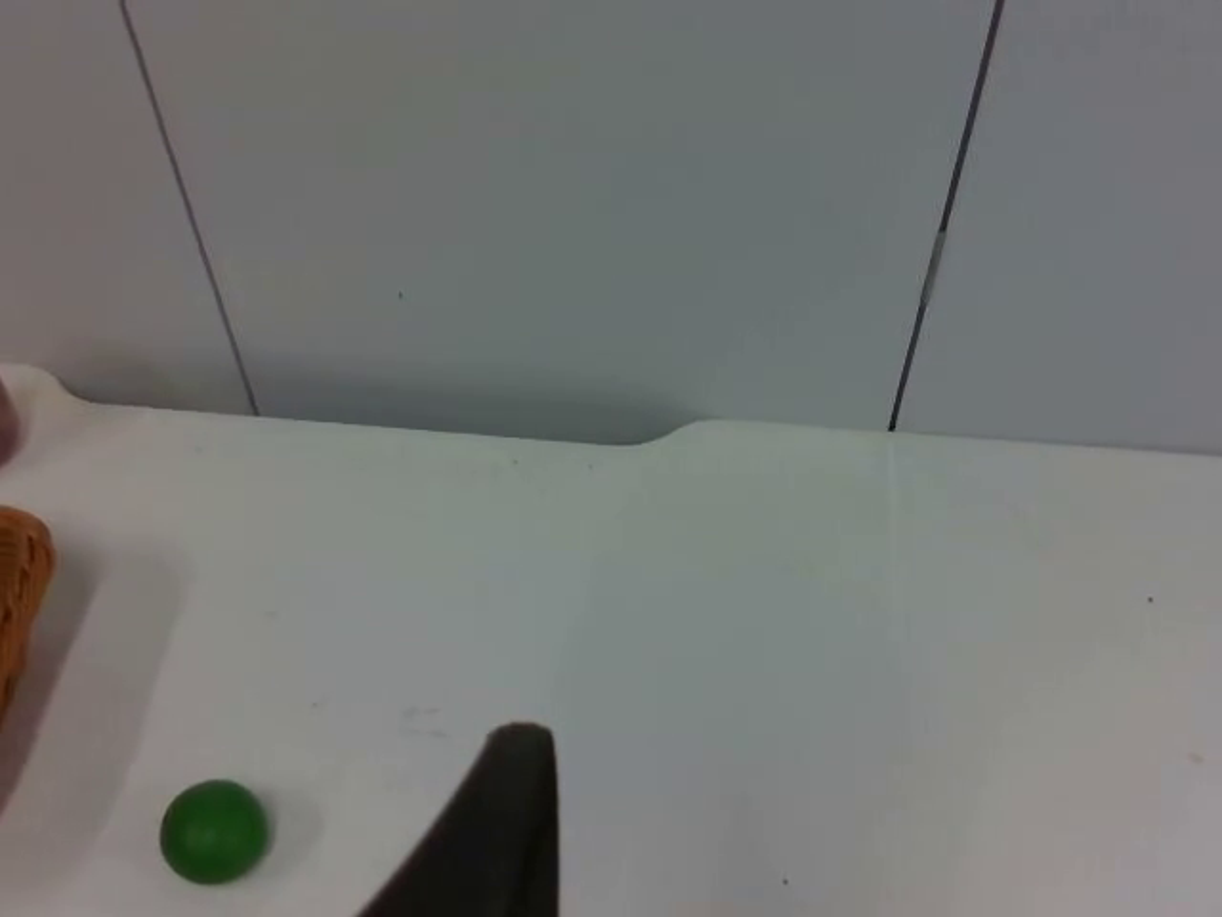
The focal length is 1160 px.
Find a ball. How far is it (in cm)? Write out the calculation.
Position in the image: (212, 830)
Edges: (161, 832), (273, 832)
Size in the image = 273 - 161 = 112 px
Real size: about 4.7 cm
Depth = focal length * real size / size in the image = 1160 * 4.7 / 112 = 48.7 cm
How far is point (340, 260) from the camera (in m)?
0.665
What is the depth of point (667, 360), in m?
0.693
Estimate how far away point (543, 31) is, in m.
0.543
